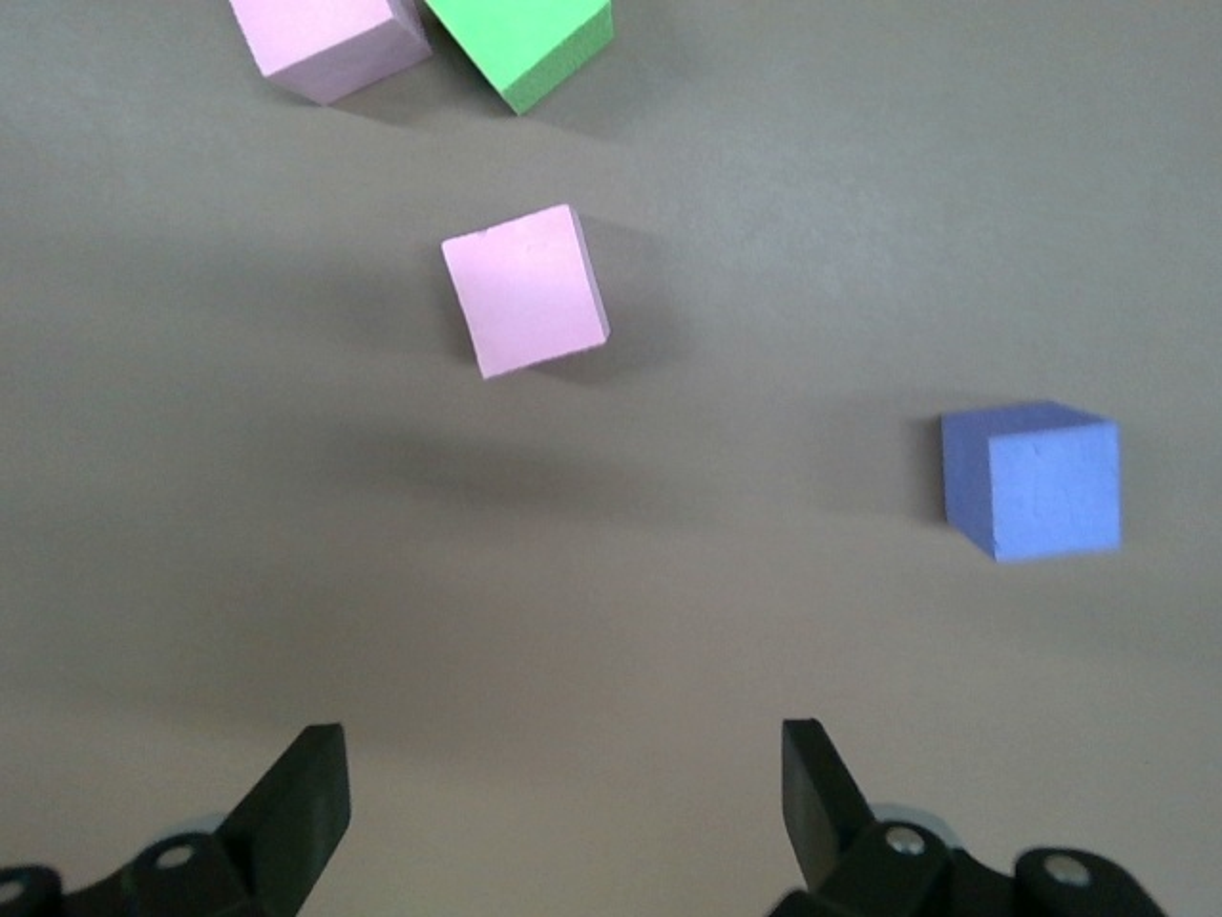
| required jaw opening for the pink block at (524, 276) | 6.0 centimeters |
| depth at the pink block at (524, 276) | 33.1 centimeters |
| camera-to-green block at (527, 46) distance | 30.3 centimeters |
